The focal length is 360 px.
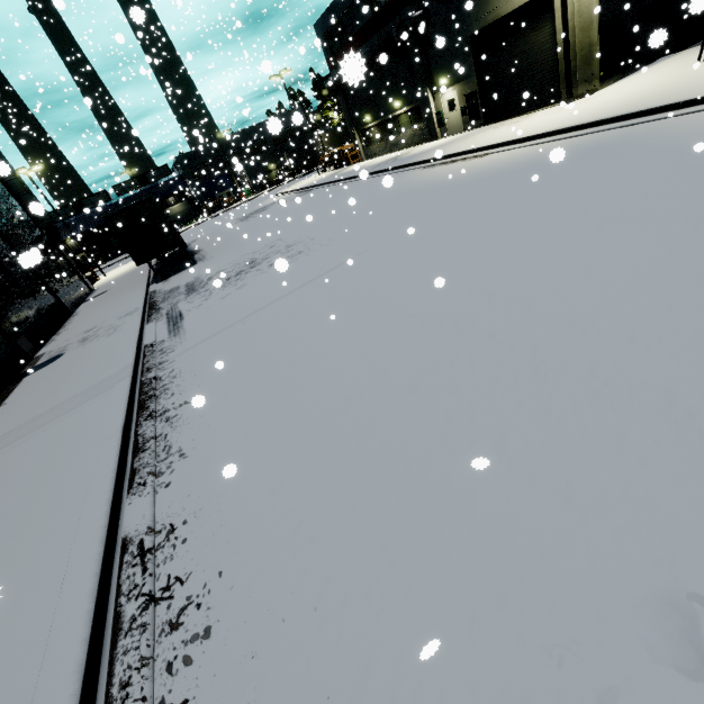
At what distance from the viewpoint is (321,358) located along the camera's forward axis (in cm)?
586

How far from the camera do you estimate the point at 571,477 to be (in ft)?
9.19

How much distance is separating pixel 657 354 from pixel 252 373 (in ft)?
18.0

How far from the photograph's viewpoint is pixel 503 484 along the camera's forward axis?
9.70 feet

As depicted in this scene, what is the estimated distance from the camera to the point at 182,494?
434cm

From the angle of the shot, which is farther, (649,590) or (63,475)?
(63,475)

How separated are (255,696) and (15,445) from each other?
746cm

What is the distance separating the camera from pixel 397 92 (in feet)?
87.6

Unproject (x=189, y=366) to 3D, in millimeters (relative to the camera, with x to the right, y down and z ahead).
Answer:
(-3513, 300, 7756)

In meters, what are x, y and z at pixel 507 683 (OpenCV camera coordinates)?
(0.86, 1.84, 2.01)

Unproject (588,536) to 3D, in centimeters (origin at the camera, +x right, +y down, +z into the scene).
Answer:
(159, 124, 243)

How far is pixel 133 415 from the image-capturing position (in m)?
6.58

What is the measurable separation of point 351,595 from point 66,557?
319 centimetres

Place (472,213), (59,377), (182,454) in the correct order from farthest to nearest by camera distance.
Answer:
1. (59,377)
2. (472,213)
3. (182,454)

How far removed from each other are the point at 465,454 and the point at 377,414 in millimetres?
1191

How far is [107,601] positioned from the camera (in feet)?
10.9

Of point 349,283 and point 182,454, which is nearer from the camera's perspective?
point 182,454

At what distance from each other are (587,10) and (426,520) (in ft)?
71.9

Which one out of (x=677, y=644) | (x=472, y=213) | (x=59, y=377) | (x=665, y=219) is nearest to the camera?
(x=677, y=644)

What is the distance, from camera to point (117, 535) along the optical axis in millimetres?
4045

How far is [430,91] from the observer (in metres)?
24.1

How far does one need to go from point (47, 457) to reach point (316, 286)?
6210 millimetres

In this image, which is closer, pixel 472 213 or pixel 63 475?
pixel 63 475
